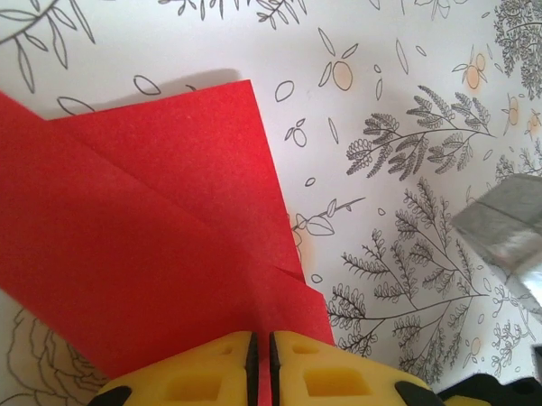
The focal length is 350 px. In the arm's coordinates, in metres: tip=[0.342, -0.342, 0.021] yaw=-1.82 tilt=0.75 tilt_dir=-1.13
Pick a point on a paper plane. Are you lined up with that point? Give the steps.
Paper plane: at (146, 235)
Where the gripper would land if it went straight down: (254, 341)
Offset right in the image ≈ -0.030 m
Offset up in the image ≈ 0.030 m
Image right, in the arm's axes = (cos(yaw), sin(yaw)) = (cos(-1.82), sin(-1.82)) = (-0.247, -0.969)
Image up, in the arm's axes = (-sin(yaw), cos(yaw)) = (0.969, -0.247)
Move = offset right * image right + offset up * image up = -0.030 * (-0.247, -0.969) + 0.030 * (0.969, -0.247) = (0.036, 0.022) m
New position = tip + move = (0.342, -0.342) + (0.036, 0.022) = (0.378, -0.320) m
Length of the move = sqrt(0.036^2 + 0.022^2) = 0.042 m
Lined up (within 0.02 m)? 0.042 >= 0.02, so no
